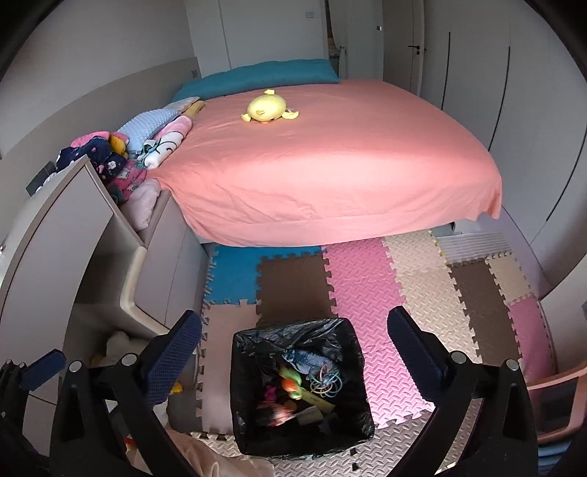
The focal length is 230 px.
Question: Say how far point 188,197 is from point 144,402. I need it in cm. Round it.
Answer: 82cm

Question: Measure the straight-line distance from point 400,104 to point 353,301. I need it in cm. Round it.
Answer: 116cm

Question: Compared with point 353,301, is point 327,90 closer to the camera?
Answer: No

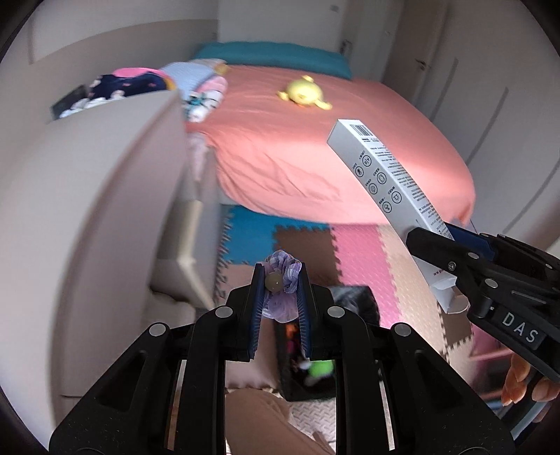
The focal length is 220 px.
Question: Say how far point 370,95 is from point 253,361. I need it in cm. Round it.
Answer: 181cm

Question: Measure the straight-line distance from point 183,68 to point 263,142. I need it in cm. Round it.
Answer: 62cm

